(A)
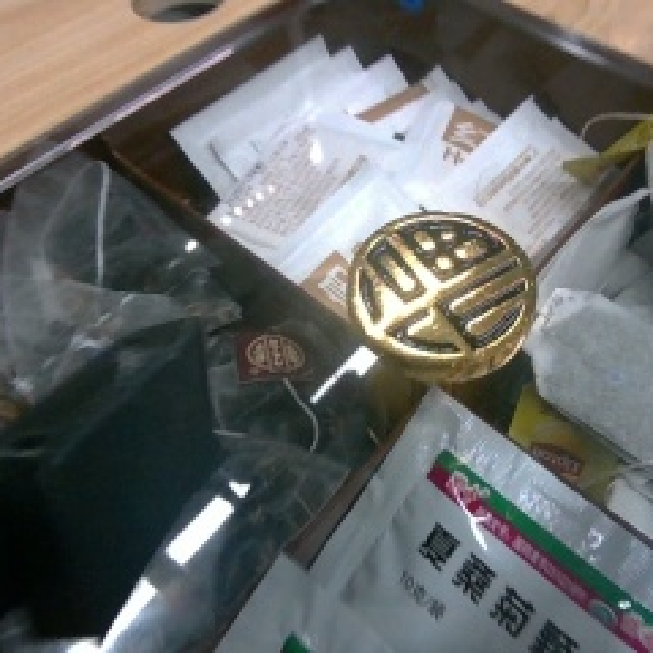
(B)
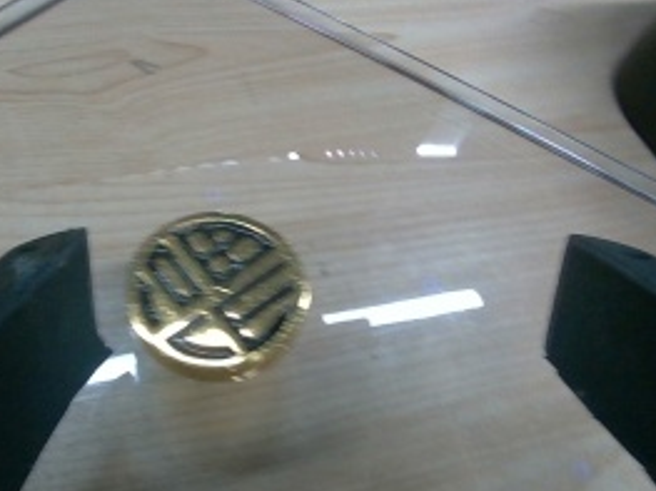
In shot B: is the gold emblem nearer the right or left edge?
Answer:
Left.
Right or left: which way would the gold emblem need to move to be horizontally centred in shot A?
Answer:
Left.
